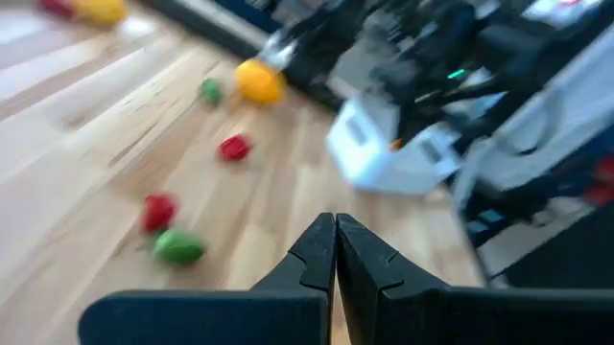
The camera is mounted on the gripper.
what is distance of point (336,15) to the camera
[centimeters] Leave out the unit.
51.0
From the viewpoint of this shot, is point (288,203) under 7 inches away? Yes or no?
no
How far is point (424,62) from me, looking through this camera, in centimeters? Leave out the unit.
40.7
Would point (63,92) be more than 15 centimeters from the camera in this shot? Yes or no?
yes
